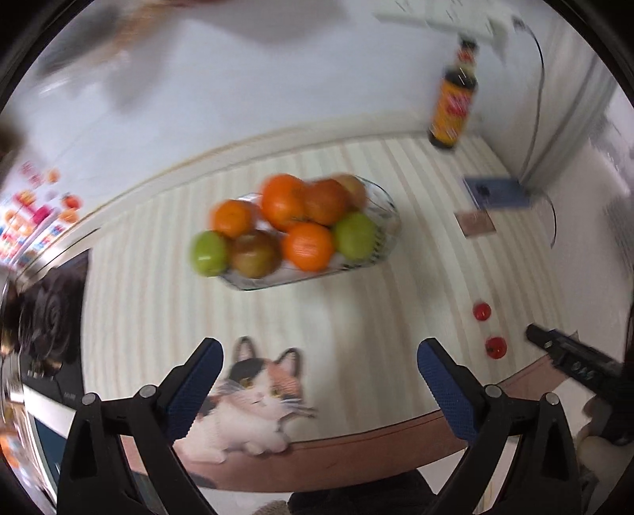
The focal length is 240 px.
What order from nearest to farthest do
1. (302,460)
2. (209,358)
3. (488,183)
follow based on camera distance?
1. (209,358)
2. (302,460)
3. (488,183)

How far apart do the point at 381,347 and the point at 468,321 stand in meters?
0.130

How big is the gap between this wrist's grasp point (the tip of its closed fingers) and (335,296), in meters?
0.186

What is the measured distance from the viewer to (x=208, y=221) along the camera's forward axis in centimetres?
38.2

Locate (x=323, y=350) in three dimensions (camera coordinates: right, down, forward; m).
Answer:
(0.005, 0.100, 0.291)

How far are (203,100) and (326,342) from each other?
0.410 meters

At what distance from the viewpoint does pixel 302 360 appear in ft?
0.944

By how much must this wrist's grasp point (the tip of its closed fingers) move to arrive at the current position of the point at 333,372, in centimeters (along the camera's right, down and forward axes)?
(1.8, 9.2, 14.9)

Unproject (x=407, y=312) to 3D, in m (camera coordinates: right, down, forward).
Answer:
(0.115, 0.057, 0.297)

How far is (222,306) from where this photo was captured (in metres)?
0.324

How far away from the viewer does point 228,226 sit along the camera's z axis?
0.307 metres

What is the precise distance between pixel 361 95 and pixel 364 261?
29.7 centimetres

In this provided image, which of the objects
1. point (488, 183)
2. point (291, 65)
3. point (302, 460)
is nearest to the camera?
point (302, 460)

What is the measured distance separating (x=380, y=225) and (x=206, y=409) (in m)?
0.358

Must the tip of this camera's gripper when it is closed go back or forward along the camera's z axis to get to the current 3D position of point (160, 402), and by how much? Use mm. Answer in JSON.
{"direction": "back", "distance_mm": 71}

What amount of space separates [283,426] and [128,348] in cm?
29.7

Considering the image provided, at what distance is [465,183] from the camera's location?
14.32 inches

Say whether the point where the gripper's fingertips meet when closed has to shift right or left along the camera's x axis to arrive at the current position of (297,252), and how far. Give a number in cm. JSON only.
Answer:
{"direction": "left", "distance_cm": 2.4}

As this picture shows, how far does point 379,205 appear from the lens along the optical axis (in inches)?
13.38

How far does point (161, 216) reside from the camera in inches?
15.85

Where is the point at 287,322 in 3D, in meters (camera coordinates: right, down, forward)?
(-0.041, 0.069, 0.308)

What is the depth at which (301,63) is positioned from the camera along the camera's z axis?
0.884ft

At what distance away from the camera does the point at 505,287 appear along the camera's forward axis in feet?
0.959

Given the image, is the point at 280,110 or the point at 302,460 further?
the point at 280,110

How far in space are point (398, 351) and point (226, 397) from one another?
0.234 m

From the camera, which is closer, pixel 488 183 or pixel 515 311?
pixel 515 311

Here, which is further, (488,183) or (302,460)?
(488,183)
